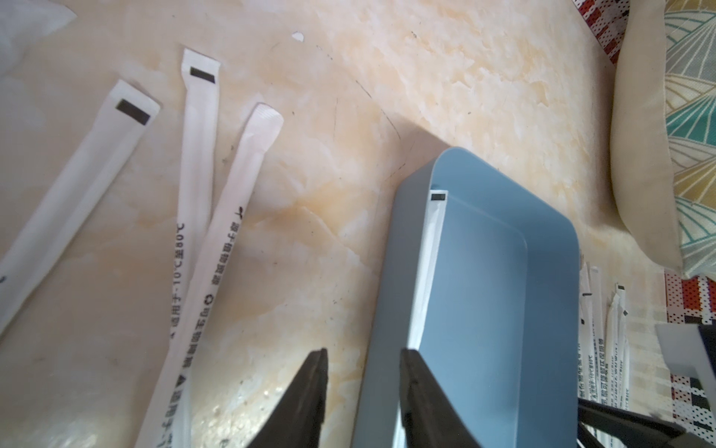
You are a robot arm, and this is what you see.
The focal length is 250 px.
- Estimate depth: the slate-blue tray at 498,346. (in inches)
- 8.4 in
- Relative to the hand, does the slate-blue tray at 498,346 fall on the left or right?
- right
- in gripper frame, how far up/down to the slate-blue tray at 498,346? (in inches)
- 3.8 in down
